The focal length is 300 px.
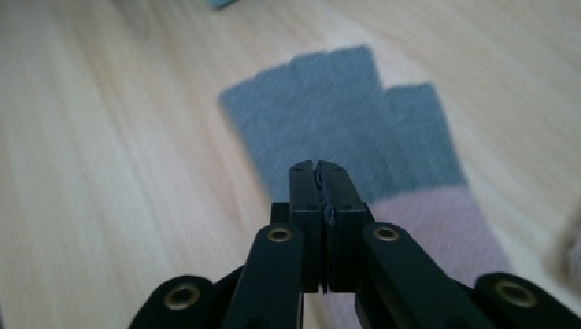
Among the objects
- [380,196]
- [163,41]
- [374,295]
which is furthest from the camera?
[163,41]

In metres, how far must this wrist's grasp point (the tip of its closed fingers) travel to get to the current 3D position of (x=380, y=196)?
0.058

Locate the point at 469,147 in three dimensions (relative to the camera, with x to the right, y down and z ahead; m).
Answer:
(0.098, -0.009, 0.162)

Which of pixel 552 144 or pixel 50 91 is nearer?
pixel 552 144

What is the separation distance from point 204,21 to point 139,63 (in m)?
0.054

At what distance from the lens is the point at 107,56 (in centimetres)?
20.3

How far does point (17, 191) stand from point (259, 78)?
0.508ft

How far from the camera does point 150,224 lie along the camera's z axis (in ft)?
0.517

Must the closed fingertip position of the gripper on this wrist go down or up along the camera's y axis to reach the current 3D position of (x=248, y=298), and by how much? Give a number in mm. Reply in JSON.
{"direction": "down", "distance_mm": 17}

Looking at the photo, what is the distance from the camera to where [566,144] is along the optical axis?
159mm

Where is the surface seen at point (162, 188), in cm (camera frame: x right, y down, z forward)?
(-7.1, 1.3, 16.4)

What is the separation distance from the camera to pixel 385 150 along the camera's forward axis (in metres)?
0.164

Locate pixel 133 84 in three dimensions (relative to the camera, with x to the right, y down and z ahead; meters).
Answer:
(-0.102, -0.052, 0.193)

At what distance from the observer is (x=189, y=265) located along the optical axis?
0.487 ft

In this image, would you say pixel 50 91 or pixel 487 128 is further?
pixel 50 91

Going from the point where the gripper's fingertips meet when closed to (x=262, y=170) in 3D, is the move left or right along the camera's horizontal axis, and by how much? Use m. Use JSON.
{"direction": "left", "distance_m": 0.024}

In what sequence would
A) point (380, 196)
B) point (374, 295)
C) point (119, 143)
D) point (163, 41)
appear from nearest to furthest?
point (374, 295), point (380, 196), point (119, 143), point (163, 41)

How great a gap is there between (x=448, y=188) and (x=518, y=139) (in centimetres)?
5.1

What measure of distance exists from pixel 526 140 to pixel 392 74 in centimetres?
8.1

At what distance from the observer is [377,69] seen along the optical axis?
0.184 meters

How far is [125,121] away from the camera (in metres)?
0.182

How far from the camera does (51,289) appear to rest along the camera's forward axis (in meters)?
0.149

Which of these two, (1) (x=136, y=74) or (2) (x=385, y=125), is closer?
(2) (x=385, y=125)

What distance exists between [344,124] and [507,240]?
0.100m

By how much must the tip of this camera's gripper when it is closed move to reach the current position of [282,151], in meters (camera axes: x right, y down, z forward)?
(-0.013, -0.014, 0.055)

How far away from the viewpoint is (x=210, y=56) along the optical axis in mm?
196

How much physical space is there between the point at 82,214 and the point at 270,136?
0.366 feet
